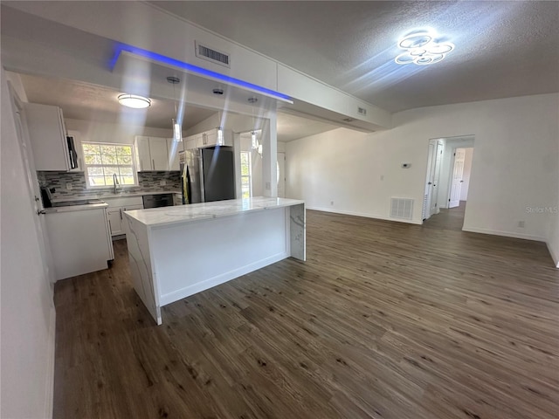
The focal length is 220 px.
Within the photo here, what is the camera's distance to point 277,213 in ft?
10.9

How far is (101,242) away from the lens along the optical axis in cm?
318

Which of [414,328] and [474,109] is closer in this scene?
[414,328]

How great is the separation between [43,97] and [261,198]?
142 inches

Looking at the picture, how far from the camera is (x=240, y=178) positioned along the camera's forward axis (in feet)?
15.1

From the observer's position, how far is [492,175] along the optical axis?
4.59m

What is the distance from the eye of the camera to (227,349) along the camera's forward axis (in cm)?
176

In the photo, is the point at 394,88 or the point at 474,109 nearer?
the point at 394,88

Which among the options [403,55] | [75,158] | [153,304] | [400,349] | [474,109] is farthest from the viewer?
[474,109]

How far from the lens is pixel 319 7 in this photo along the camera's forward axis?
6.17 ft

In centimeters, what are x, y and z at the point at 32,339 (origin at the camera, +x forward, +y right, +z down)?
(127, -140, 73)

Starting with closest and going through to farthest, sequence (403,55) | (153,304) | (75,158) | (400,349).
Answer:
(400,349) < (153,304) < (403,55) < (75,158)

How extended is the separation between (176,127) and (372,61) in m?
2.50

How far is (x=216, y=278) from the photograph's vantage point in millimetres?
2734

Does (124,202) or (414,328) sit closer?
(414,328)

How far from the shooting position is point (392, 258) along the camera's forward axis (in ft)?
11.3

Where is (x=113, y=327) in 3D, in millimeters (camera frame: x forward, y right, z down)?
(2012, -1487, 1064)

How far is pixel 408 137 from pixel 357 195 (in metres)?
1.97

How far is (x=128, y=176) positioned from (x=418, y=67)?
19.6 ft

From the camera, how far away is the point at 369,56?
2.67 m

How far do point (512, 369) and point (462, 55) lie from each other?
10.6ft

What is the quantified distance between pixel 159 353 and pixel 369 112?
518 cm

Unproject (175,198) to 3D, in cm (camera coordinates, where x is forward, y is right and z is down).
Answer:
(548, -255, -27)
